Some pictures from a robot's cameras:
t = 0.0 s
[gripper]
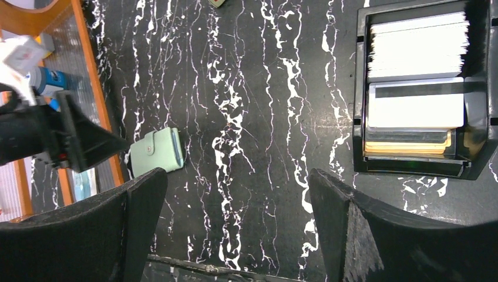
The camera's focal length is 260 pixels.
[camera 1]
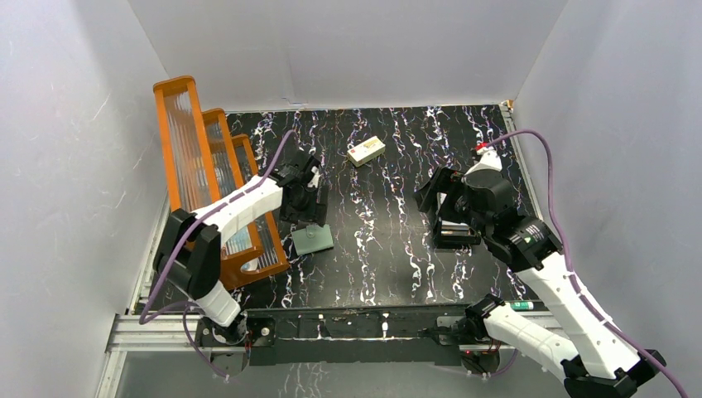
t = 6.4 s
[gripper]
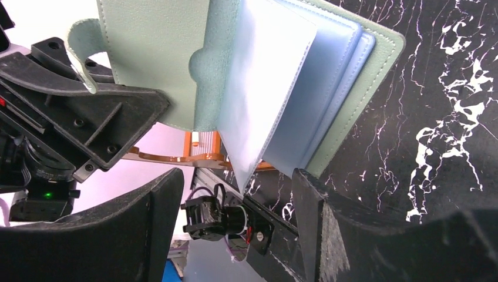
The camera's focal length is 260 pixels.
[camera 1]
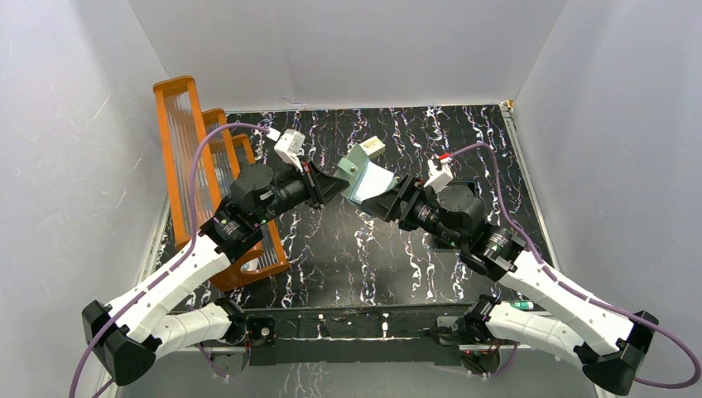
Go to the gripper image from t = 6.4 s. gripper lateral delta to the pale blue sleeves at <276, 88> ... right by 2.1 cm
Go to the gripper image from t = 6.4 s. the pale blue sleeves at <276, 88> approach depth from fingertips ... 1.4 cm
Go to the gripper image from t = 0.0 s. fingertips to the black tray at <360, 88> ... 18.9 cm
